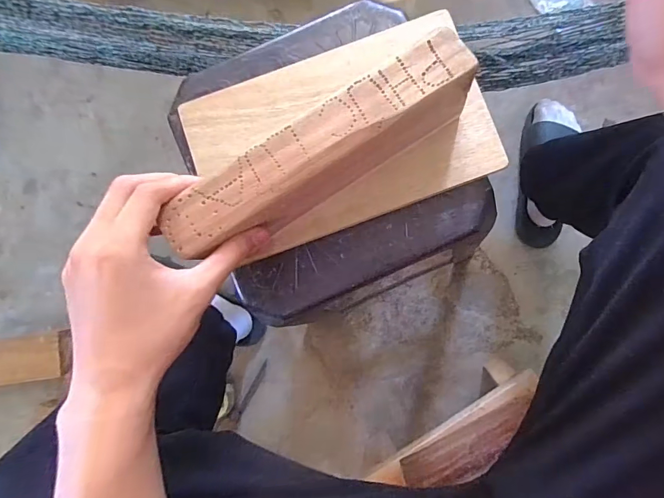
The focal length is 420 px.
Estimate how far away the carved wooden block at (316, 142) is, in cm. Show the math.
Edges: (171, 248), (473, 56)
Actual size: about 28.0 cm
Apparent size = sqrt((473 - 171)^2 + (248 - 56)^2) = 358 px
Distance from the camera = focal length * actual size / apparent size = 420 * 28.0 / 358 = 32.8 cm
